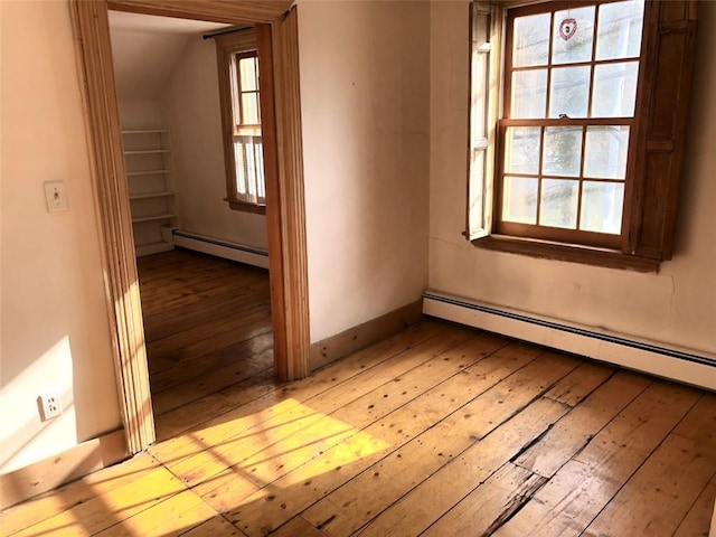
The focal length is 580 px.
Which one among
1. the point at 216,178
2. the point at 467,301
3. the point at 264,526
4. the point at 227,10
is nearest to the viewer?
the point at 264,526

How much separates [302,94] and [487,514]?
2.27 metres

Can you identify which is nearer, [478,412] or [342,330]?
[478,412]

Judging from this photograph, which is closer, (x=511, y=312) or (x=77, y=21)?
(x=77, y=21)

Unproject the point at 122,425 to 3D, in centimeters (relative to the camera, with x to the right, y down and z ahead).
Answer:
(-108, 72, 266)

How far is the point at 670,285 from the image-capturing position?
3.19 metres

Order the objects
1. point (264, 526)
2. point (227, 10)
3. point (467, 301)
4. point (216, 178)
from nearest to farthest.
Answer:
point (264, 526), point (227, 10), point (467, 301), point (216, 178)

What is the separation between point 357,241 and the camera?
369 centimetres

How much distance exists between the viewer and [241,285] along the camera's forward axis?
17.5 ft

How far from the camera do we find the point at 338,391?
3.30 meters

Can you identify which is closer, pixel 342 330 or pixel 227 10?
pixel 227 10

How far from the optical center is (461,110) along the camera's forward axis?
3844 mm

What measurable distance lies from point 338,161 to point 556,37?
1473 mm

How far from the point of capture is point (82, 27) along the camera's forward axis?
224 cm

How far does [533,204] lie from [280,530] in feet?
8.24

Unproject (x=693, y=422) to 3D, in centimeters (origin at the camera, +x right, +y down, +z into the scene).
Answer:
(165, 76, 286)

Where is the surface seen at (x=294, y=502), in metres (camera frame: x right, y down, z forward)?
(-0.26, 0.95, 2.36)

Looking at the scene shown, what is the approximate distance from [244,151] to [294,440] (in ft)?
11.7

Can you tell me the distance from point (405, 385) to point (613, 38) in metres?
2.25

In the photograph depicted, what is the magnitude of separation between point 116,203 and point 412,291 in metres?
2.31

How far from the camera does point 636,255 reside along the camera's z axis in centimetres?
321

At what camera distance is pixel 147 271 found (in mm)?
5926

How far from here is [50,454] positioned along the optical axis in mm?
2461
